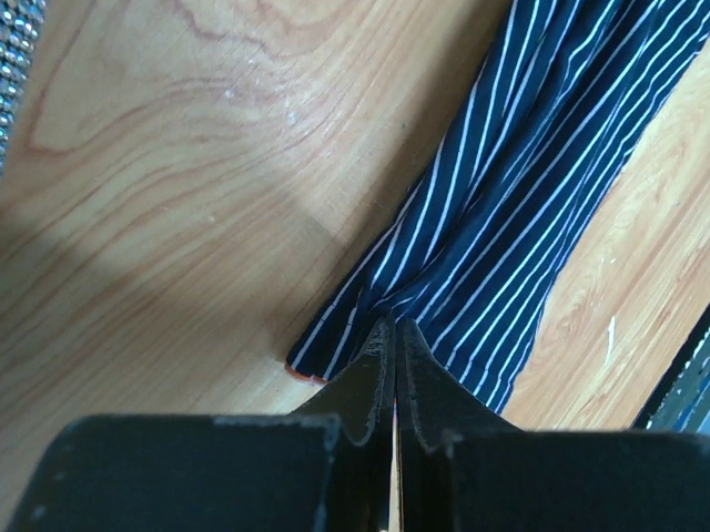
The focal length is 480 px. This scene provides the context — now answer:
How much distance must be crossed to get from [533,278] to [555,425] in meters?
0.131

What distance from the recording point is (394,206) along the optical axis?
0.494 feet

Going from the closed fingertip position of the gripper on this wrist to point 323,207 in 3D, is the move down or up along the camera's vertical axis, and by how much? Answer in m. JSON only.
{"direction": "up", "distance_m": 0.035}

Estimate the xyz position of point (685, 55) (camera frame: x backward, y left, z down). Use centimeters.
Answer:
(-18.4, -13.6, -8.7)

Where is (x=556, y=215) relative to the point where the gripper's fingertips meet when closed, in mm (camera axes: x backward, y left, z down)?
(-25, -62, -38)

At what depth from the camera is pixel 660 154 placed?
22.9 cm

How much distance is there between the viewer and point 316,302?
14.7 cm

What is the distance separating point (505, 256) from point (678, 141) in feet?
0.482

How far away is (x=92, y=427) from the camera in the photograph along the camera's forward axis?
0.036 m

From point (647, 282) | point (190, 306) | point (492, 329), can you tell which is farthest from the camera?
point (647, 282)

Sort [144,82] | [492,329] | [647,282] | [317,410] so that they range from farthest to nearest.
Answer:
[647,282] > [492,329] > [144,82] > [317,410]

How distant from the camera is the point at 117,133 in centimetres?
10.5

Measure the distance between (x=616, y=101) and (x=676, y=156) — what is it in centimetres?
10.4

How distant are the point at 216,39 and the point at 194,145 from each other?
24 mm

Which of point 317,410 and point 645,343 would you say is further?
point 645,343

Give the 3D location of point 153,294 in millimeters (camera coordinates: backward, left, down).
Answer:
(-121, 48, 7)

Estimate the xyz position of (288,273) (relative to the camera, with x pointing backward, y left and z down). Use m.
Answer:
(-0.139, 0.018, 0.002)

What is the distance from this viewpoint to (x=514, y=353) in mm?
187

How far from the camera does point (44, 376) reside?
0.114 m

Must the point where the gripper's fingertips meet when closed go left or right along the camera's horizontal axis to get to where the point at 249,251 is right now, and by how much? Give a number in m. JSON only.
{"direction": "left", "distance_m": 0.041}

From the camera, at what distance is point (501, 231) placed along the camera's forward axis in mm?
165

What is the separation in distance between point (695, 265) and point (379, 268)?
26.8cm

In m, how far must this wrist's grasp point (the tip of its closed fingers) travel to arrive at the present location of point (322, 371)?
0.027

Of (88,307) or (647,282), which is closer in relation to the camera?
(88,307)

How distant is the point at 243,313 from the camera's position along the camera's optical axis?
0.135m

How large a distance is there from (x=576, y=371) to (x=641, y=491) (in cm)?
25.3

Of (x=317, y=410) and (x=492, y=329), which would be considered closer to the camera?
(x=317, y=410)
